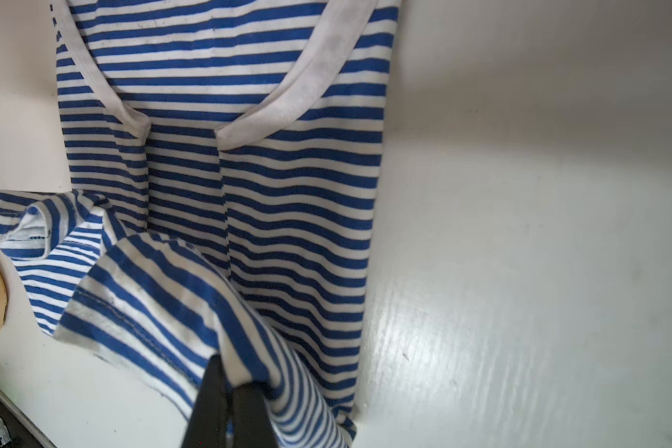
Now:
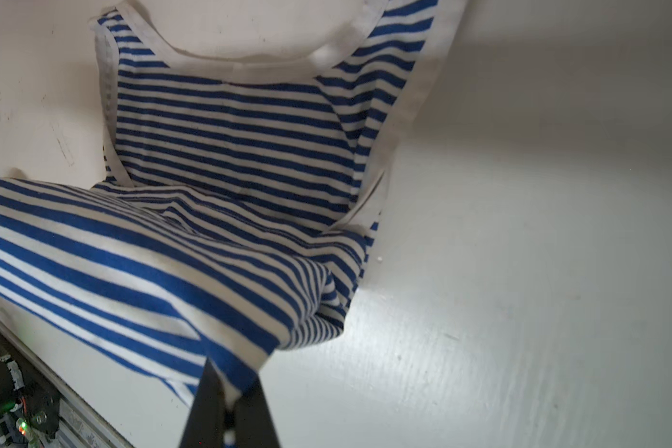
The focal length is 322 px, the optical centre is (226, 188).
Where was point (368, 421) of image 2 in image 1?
out of view
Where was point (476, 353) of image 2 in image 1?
out of view
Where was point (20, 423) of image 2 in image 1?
out of view
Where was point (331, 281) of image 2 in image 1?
hidden
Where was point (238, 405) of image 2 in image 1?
on the gripper
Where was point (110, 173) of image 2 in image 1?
hidden
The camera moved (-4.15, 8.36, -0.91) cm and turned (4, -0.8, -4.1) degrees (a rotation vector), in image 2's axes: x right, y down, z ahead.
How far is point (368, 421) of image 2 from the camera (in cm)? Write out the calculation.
Same point in image 1: out of view, so can't triangulate
Depth ≈ 19.8 cm
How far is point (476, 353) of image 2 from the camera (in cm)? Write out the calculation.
Same point in image 1: out of view, so can't triangulate
Depth ≈ 16.6 cm
